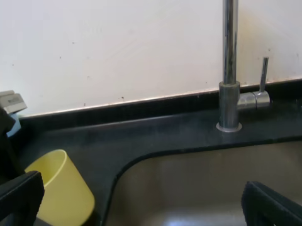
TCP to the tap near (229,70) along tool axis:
28.3 centimetres
